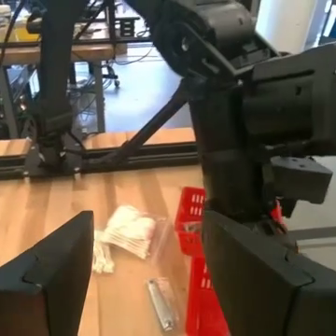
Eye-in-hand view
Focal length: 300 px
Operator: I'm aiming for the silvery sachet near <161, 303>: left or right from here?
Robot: right
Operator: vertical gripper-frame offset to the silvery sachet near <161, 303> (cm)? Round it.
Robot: 24 down
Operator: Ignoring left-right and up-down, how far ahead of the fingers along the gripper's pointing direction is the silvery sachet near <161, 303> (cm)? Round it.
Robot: 21
